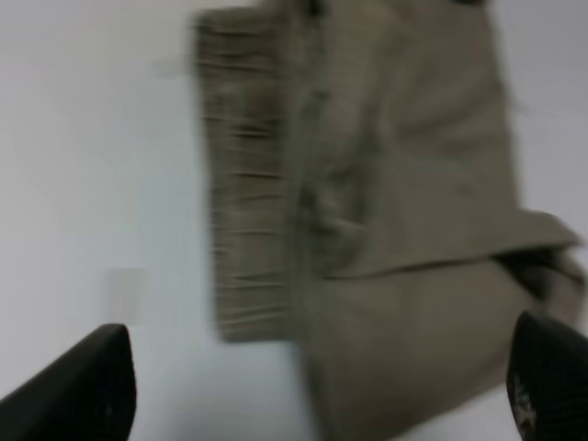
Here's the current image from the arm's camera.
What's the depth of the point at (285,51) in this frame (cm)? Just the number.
31
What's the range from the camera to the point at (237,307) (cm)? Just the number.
28
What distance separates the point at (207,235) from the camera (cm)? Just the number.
29
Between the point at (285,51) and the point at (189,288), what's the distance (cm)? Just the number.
14
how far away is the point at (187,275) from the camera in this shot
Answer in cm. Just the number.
28
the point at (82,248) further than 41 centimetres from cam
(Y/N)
N.
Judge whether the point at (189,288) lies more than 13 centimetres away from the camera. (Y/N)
Y.
